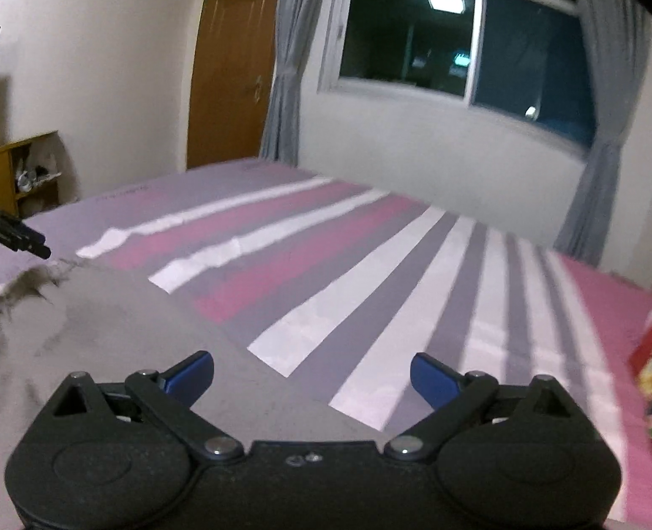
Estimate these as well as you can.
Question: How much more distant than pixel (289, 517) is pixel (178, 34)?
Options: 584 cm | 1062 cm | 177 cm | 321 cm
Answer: 177 cm

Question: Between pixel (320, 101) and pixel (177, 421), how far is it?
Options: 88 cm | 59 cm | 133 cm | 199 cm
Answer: 199 cm

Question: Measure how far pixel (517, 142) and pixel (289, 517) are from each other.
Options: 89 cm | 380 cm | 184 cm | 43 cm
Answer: 184 cm

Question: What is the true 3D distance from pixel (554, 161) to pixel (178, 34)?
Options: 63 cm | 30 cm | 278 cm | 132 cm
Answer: 278 cm

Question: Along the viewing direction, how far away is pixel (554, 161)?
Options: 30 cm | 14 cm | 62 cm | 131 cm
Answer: 131 cm

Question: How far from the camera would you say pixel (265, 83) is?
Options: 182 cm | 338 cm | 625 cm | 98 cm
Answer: 182 cm

